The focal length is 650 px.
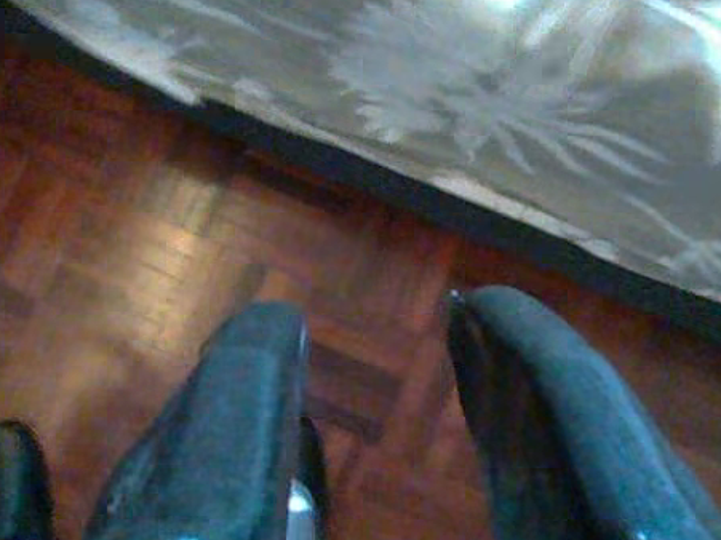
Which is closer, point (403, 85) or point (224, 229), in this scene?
point (403, 85)

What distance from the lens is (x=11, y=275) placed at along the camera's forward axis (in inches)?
26.03

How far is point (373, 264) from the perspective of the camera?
0.669m

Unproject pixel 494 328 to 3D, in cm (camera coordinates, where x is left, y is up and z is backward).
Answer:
(-1.7, -0.8, -8.2)

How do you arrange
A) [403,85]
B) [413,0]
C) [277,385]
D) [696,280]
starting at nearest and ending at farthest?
[277,385], [413,0], [403,85], [696,280]

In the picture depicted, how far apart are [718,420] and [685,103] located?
533mm

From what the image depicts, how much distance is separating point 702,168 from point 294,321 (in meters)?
0.262

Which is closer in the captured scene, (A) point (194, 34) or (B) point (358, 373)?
(A) point (194, 34)

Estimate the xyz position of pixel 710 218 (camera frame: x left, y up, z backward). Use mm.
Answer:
(-177, 26, -322)

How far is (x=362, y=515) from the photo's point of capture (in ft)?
2.125

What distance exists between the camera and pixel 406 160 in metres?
0.414

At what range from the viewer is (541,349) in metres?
0.072

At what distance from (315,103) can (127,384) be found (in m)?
0.409

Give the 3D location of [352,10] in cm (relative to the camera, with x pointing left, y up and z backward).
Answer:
(0.4, 11.3, -28.0)

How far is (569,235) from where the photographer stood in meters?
0.431

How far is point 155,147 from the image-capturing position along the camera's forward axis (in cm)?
67.2

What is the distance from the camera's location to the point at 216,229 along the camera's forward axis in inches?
26.27

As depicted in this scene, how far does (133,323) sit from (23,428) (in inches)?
5.72

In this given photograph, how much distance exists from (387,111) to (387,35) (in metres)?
0.074

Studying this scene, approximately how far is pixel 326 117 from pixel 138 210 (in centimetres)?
34.7

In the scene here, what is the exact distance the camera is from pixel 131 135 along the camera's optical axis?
67.3cm

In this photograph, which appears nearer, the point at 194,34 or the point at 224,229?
the point at 194,34

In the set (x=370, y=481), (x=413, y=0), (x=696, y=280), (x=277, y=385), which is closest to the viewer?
(x=277, y=385)
